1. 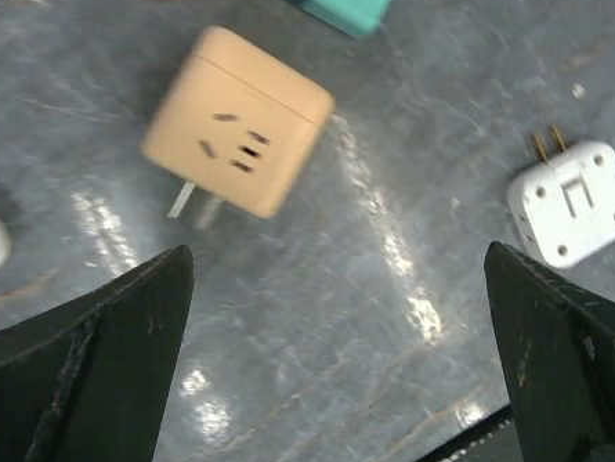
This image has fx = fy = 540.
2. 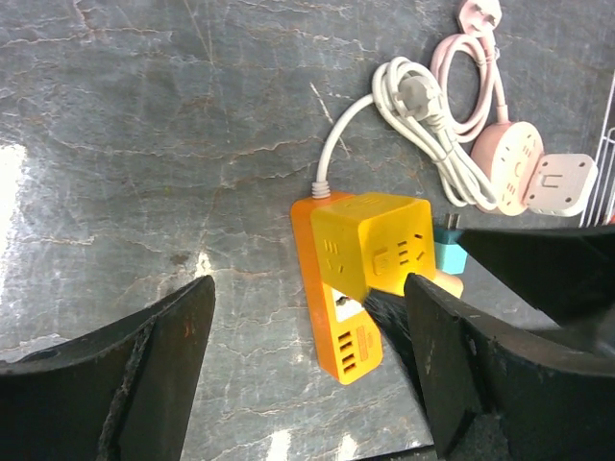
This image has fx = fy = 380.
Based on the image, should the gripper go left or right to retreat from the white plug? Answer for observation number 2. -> Left
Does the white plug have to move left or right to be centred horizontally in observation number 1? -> Left
